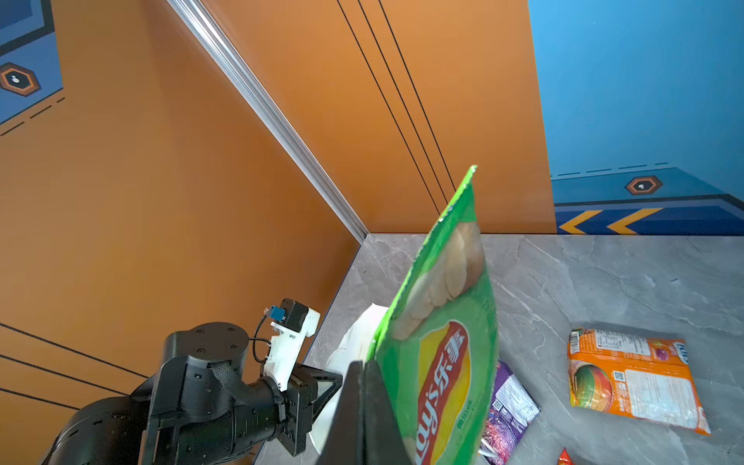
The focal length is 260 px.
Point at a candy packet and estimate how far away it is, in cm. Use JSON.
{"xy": [629, 373], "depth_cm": 38.5}
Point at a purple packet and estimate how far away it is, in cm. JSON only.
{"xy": [515, 410], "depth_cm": 43.3}
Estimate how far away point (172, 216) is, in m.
0.580
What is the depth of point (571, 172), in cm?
51.7
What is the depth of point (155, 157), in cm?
55.9
